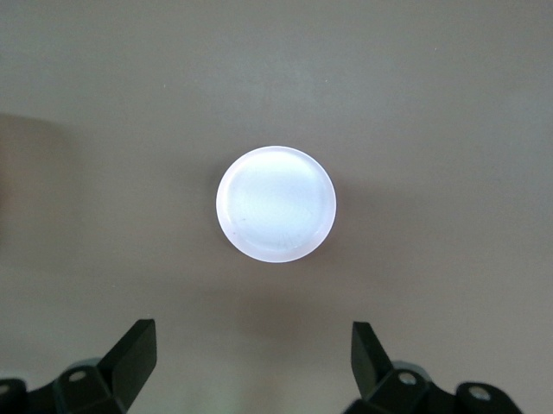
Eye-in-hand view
distance camera to pixel (238,348): 59.9 cm
viewer distance to pixel (384,384): 10.4 cm
depth to pixel (392,73): 48.5 cm
pixel (452,327) depth from viewpoint: 57.4 cm
camera depth of pixel (157,295): 58.1 cm
pixel (233,290) range from camera: 57.3 cm
